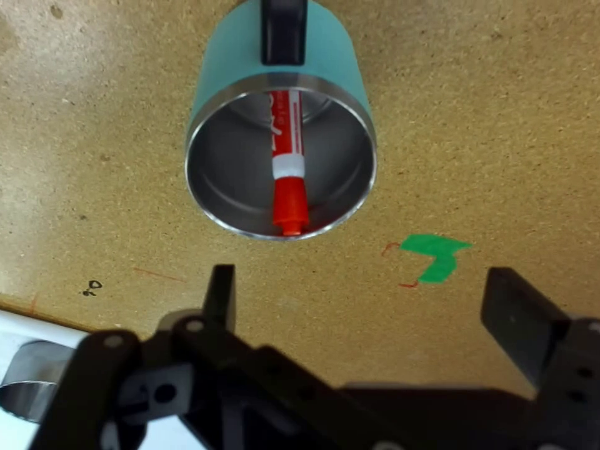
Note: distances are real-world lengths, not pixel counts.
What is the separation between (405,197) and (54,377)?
0.406 metres

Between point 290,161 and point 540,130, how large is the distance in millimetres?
201

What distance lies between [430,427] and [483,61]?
0.860 ft

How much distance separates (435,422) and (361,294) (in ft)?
1.231

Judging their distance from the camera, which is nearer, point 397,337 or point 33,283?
point 33,283

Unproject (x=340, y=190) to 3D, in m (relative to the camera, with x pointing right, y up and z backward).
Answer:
(0.020, 0.017, -0.233)

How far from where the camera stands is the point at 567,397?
8.7 cm

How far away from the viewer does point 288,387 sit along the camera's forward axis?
0.283 feet

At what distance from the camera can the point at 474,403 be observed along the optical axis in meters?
0.093

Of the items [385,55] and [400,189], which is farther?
[400,189]

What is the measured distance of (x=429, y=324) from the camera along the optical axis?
500 mm

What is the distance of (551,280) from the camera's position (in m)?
0.447

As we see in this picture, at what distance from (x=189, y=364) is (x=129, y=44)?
0.233m

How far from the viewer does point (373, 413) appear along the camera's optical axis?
0.277 ft

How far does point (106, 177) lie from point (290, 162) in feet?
0.611

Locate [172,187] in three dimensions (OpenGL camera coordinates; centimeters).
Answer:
(-10.0, 2.9, -35.5)

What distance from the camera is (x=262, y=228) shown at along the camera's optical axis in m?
0.236

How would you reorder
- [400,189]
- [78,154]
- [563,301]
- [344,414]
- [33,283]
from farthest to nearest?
[563,301]
[33,283]
[400,189]
[78,154]
[344,414]

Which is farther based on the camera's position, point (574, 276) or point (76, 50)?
point (574, 276)

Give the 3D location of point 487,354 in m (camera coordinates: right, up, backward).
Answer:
(0.218, -0.151, -0.546)

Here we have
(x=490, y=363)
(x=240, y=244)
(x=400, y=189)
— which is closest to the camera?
(x=400, y=189)

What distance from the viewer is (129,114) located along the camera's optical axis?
0.307 metres

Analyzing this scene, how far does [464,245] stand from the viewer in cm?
41.1
